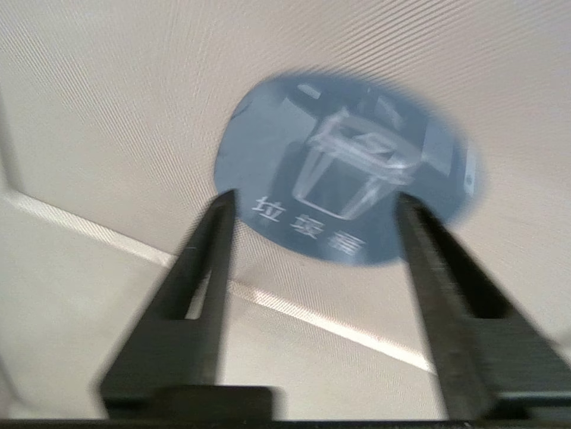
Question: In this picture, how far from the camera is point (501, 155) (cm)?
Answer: 12.6 centimetres

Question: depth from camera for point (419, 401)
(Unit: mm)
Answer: 281 millimetres

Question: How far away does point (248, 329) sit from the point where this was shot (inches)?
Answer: 9.6 inches

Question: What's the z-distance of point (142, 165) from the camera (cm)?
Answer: 16.5 centimetres

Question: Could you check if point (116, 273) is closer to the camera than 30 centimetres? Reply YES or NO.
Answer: YES

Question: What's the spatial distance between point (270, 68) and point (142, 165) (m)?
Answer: 0.078 metres

